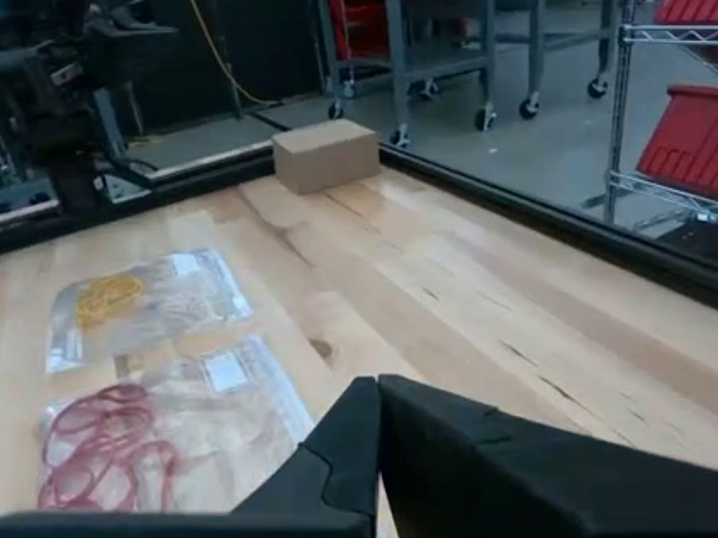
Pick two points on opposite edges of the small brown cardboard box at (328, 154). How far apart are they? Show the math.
True size ≈ 12.5 cm
Opposite edges: (276, 168), (378, 142)
Size in pixels = √((378 − 276)² + (168 − 142)²) = 105 px
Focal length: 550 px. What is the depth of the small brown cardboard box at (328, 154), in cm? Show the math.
Distance from the camera = focal length × true size / size in pixels = 550 × 12.5 / 105 = 65.5 cm
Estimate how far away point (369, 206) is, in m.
0.567
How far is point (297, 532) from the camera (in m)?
0.036
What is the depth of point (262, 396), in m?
0.338
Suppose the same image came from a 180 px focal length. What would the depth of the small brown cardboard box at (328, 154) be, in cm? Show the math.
Distance from the camera = focal length × true size / size in pixels = 180 × 12.5 / 105 = 21.4 cm
